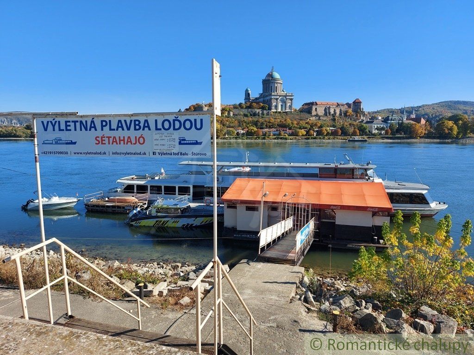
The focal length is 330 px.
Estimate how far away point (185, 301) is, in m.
7.46
